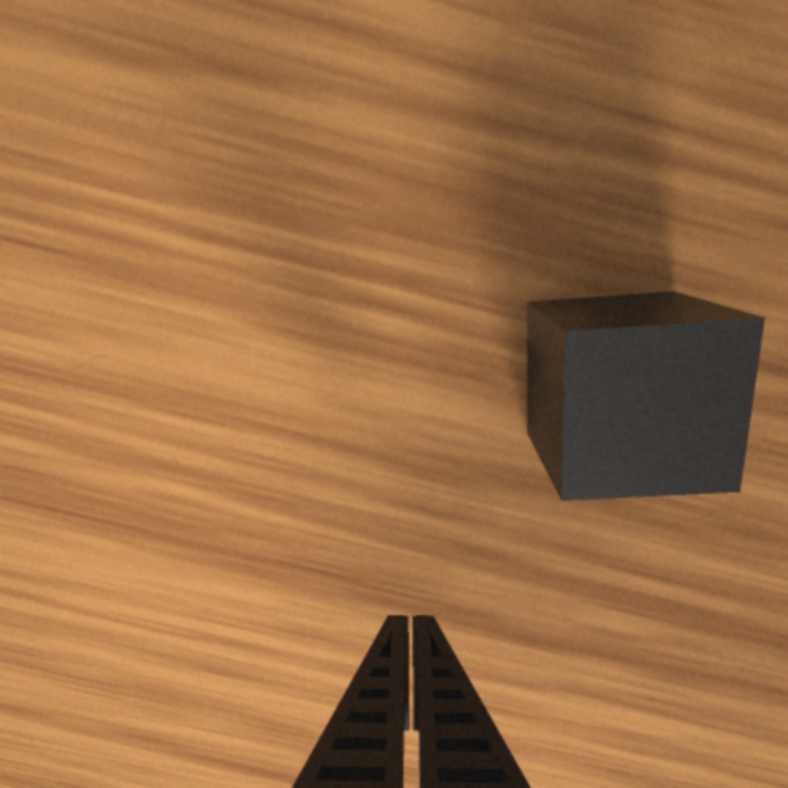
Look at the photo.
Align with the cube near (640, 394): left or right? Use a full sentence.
Compared with the jaws, the cube near (640, 394) is off to the right.
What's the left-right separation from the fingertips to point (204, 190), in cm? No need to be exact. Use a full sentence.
In the left-right direction, point (204, 190) is displaced from the claw by 4 cm left.
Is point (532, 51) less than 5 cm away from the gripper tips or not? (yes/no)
no
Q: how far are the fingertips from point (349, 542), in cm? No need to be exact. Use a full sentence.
From the end effector fingertips to point (349, 542) it is 3 cm.
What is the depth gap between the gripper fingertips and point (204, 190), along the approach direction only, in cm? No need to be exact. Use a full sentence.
The fingertips would draw level with point (204, 190) after a forward move of 3 cm.
